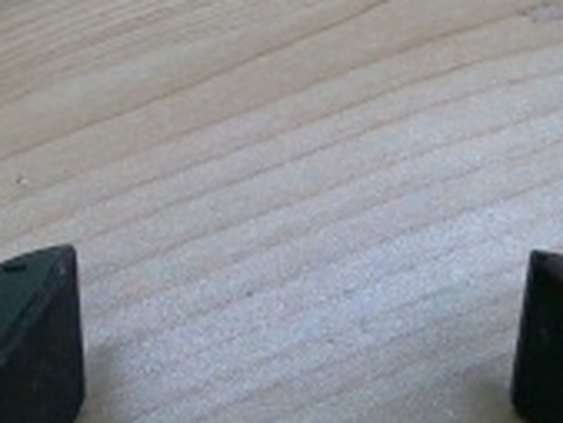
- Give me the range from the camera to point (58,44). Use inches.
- In this image, the depth of point (58,44) is roughly 5.5 in.
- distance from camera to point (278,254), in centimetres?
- Point (278,254) is at a depth of 11.8 cm.
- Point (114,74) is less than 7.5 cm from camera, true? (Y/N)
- N
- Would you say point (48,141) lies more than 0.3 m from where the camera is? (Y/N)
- N
